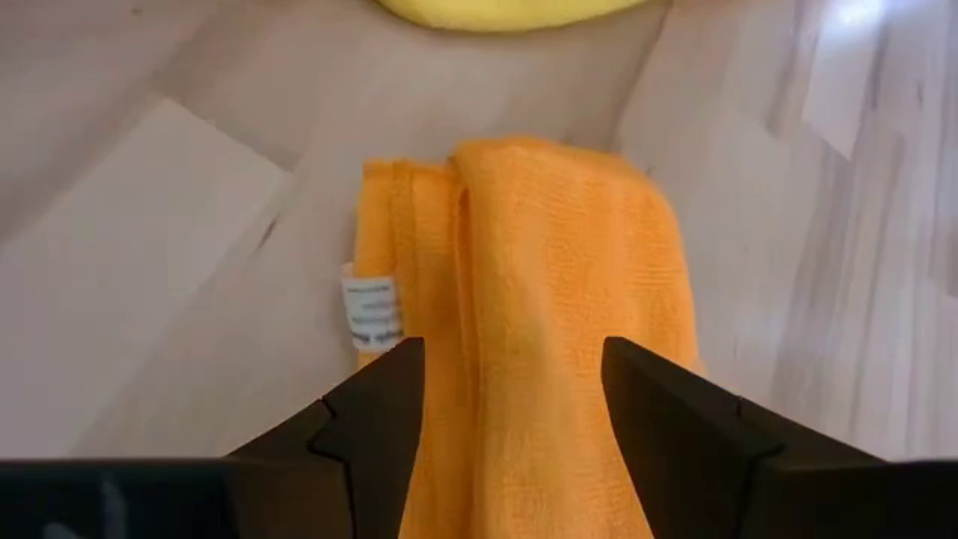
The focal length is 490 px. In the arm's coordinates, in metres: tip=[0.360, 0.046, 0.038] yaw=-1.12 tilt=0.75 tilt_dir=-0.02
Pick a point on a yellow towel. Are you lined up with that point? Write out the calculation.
Yellow towel: at (520, 237)
Spot straight below the gripper: (501, 359)
Gap right in the image ≈ 0.004 m
Gap up in the image ≈ 0.031 m
Image right, in the arm's axes = (cos(yaw), sin(yaw)) = (cos(-1.12), sin(-1.12)) = (0.436, -0.900)
Image up, in the arm's axes = (-sin(yaw), cos(yaw)) = (0.900, 0.436)
Move = gap right × image right + gap up × image up = 0.004 × (0.436, -0.900) + 0.031 × (0.900, 0.436) = (0.030, 0.010) m
Goal = tip + move = (0.360, 0.046) + (0.030, 0.010) = (0.390, 0.056) m
Length of the move = √(0.030² + 0.010²) = 0.032 m
Lined up (within 0.02 m)? 0.032 ≥ 0.02, so no
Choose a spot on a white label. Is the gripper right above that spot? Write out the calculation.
White label: at (370, 294)
Spot straight below the gripper: (501, 359)
Gap right in the image ≈ -0.030 m
Gap up in the image ≈ 0.018 m
Image right, in the arm's axes = (cos(yaw), sin(yaw)) = (cos(-1.12), sin(-1.12)) = (0.436, -0.900)
Image up, in the arm's axes = (-sin(yaw), cos(yaw)) = (0.900, 0.436)
Move = gap right × image right + gap up × image up = -0.030 × (0.436, -0.900) + 0.018 × (0.900, 0.436) = (0.003, 0.035) m
Goal = tip + move = (0.360, 0.046) + (0.003, 0.035) = (0.363, 0.081) m
Length of the move = √(0.003² + 0.035²) = 0.035 m
Lined up (within 0.02 m)? 0.035 ≥ 0.02, so no
